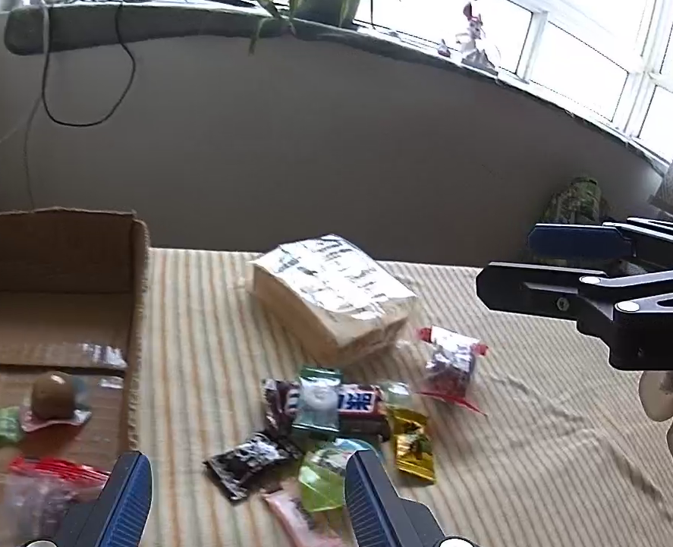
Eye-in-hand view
I want the one farther from the camera, point (290, 293) or point (283, 479).
A: point (290, 293) B: point (283, 479)
A: point (290, 293)
What's the depth to point (117, 271)?
A: 17 centimeters B: 30 centimeters
B: 30 centimeters
Which one is closer up, point (523, 461) or point (460, 532)?
A: point (460, 532) B: point (523, 461)
A: point (460, 532)
In this picture, how far from the camera is point (394, 482)?
A: 91 centimeters B: 48 centimeters C: 13 centimeters D: 25 centimeters
D: 25 centimeters
Need depth of point (312, 439) from the camera.
A: 85 centimeters B: 25 centimeters C: 13 centimeters D: 46 centimeters
B: 25 centimeters
Judging from the image, how far is point (312, 439) from point (117, 271)?
A: 18 centimeters B: 26 centimeters
A: 18 centimeters
